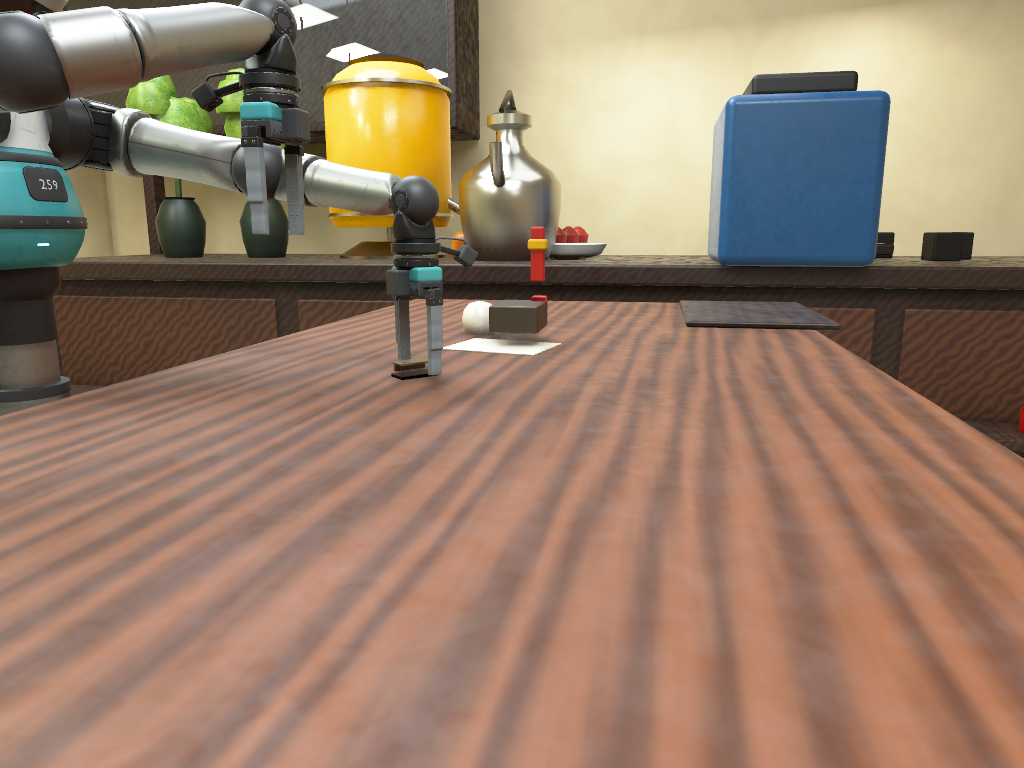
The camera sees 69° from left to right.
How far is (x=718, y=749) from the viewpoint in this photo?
0.301m

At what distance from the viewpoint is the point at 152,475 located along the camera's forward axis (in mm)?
642

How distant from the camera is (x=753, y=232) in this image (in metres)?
2.674

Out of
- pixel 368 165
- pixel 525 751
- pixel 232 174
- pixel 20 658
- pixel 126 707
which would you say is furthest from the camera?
pixel 368 165

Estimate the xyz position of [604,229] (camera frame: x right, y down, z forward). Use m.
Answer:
(0.554, -0.926, 4.435)

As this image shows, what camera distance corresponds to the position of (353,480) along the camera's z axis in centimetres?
62.8

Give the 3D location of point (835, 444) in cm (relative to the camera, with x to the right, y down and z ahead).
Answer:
(31.9, 6.0, 73.0)

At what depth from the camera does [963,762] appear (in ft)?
0.962

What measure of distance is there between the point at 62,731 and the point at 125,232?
544.1cm

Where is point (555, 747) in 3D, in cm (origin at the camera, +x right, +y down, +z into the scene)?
(1.8, 14.8, 30.2)

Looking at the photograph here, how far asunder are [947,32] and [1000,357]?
7.101 ft

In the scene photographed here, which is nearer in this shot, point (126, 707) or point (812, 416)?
point (126, 707)

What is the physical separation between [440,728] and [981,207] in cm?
467.0

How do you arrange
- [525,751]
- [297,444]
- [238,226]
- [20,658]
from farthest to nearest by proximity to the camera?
[238,226] → [297,444] → [20,658] → [525,751]

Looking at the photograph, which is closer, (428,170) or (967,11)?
(428,170)

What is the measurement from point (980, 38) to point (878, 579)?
4.531m

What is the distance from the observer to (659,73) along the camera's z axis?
165.63 inches

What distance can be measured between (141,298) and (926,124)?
13.473ft

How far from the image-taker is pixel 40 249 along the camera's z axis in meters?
1.002

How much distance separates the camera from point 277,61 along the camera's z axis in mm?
851

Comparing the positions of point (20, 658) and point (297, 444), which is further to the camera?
point (297, 444)

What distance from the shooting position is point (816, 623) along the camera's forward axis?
39.7cm

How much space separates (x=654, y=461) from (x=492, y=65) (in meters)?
4.182
